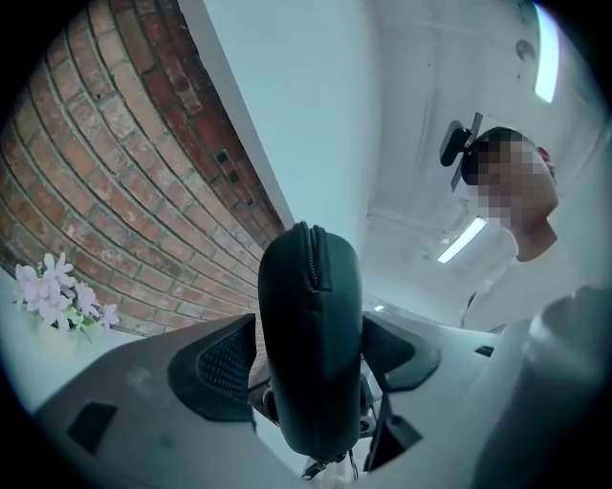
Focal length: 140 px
Query: the spot at pixel (442, 272) further than 500 cm from cam
Result: nope
Query: please estimate depth for the spot at pixel (189, 160)
Give it in centimeters. Number only.
Result: 29.5
Query: What is the depth value of the spot at pixel (203, 218), in centimeters? Number only.
Result: 39.1
Query: What's the camera's distance to the spot at pixel (231, 150), in centimeters? Number only.
Result: 38.3
Query: Identify the one closer to the camera: the spot at pixel (235, 159) or the spot at pixel (390, 247).
Result: spot at pixel (235, 159)
Query: From the camera, how far is the spot at pixel (421, 273), in centimeters? Number only.
Result: 264.6
